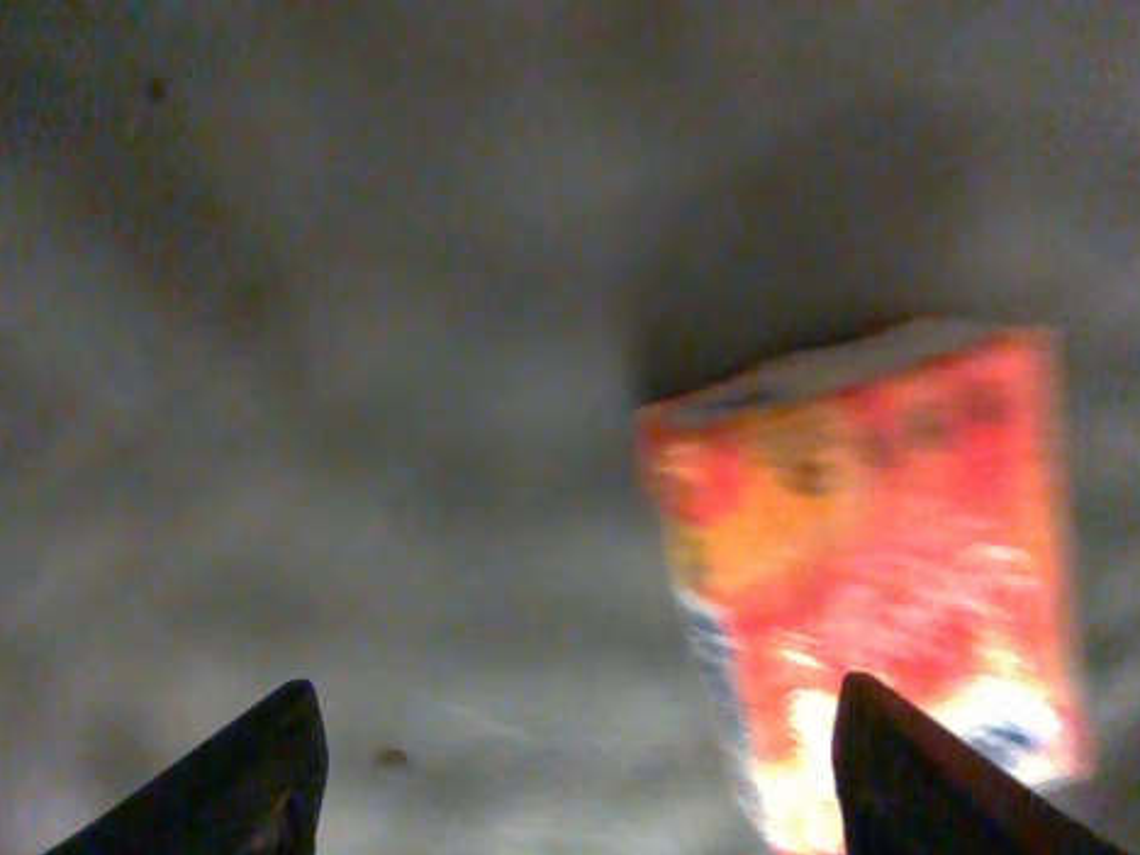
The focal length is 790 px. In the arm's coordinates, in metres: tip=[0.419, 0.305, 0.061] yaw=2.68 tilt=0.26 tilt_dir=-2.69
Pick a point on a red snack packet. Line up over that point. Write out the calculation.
Red snack packet: at (856, 488)
Spot straight below the gripper: (542, 585)
Gap right in the image ~ 0.038 m
Gap up in the image ~ 0.025 m
Image right, in the arm's axes = (cos(yaw), sin(yaw)) = (cos(2.68), sin(2.68)) = (-0.895, 0.445)
Image up, in the arm's axes = (-sin(yaw), cos(yaw)) = (-0.445, -0.895)
Move = gap right * image right + gap up * image up = 0.038 * (-0.895, 0.445) + 0.025 * (-0.445, -0.895) = (-0.045, -0.005) m
Goal = tip + move = (0.419, 0.305) + (-0.045, -0.005) = (0.374, 0.300) m
Length of the move = sqrt((-0.045)**2 + (-0.005)**2) = 0.045 m
Already lined up (within 0.02 m)? 0.045 >= 0.02, so no
